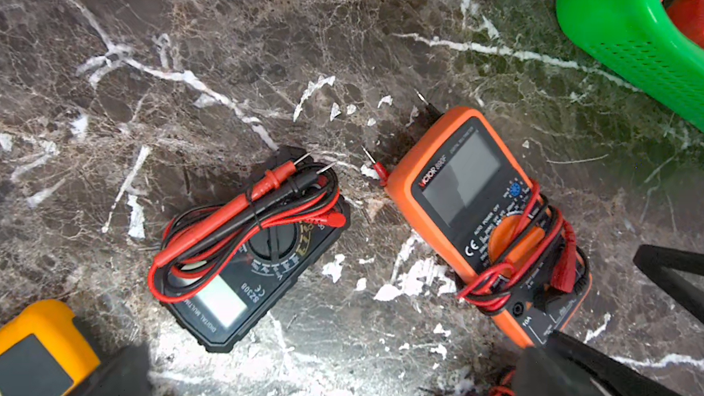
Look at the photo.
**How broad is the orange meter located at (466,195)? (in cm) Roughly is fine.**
8 centimeters

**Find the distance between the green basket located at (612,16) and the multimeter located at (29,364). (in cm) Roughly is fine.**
40 centimeters

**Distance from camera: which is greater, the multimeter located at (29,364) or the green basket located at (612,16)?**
the green basket

